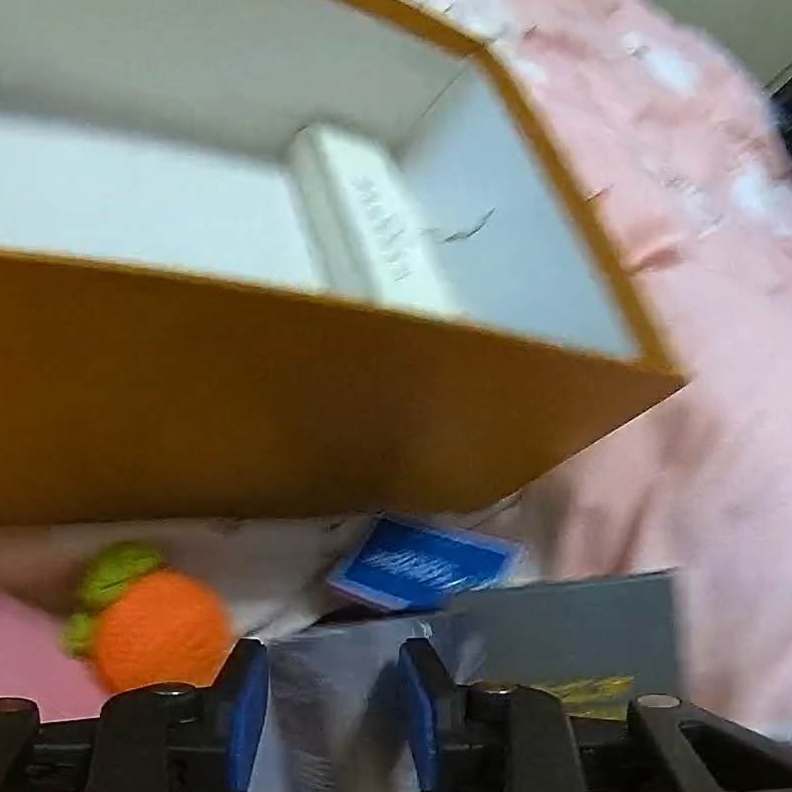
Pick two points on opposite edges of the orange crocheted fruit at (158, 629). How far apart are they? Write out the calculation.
True span ≈ 3.8 cm
Edge pixels: (95, 632), (228, 626)
Apparent span = √((228 - 95)² + (632 - 626)²) = 133 px
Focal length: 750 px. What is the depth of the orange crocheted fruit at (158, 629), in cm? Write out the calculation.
Distance = focal length · true span / apparent span = 750 · 3.8 / 133 = 21.4 cm
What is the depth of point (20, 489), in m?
0.19
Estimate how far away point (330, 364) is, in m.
0.18
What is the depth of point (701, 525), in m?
0.30
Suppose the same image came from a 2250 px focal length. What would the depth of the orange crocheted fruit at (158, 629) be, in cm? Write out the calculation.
Distance = focal length · true span / apparent span = 2250 · 3.8 / 133 = 64.3 cm
